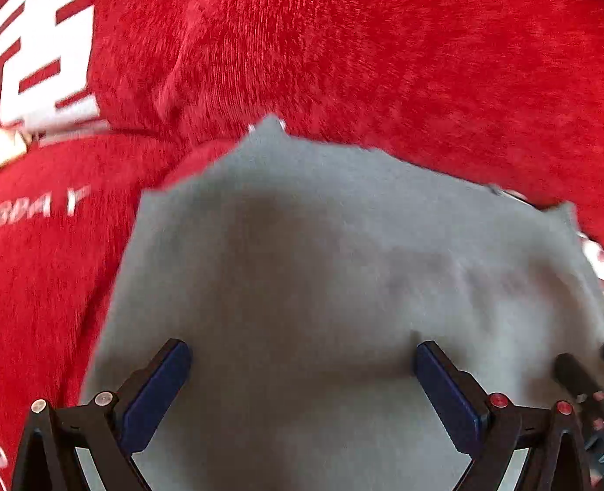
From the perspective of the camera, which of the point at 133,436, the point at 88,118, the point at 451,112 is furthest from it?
the point at 88,118

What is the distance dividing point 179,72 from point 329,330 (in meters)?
0.202

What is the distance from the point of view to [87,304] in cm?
15.0

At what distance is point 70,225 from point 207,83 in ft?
0.603

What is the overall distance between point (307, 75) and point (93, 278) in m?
0.214

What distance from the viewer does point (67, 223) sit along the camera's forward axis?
0.619 feet

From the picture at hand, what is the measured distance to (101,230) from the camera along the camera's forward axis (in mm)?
190

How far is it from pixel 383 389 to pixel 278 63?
199 millimetres

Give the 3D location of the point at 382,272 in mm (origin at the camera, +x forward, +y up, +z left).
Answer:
(150, -15, -46)

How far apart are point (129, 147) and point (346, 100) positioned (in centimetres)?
24.5

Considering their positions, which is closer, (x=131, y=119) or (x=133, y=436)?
(x=133, y=436)

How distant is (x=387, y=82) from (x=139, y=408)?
0.207m

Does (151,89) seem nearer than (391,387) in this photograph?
No

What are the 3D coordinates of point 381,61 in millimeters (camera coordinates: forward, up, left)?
(130, 112, -48)

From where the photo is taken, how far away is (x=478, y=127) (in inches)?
5.83

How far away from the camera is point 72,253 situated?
0.582ft

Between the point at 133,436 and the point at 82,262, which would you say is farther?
the point at 82,262

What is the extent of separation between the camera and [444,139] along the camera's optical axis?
0.551 ft

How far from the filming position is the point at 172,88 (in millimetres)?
169

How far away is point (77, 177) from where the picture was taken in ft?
0.709

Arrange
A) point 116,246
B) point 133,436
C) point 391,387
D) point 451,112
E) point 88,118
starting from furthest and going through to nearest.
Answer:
point 88,118
point 116,246
point 451,112
point 391,387
point 133,436

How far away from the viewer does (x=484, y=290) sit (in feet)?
0.482

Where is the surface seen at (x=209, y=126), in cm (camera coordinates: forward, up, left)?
(20.5, 10.3, 7.8)
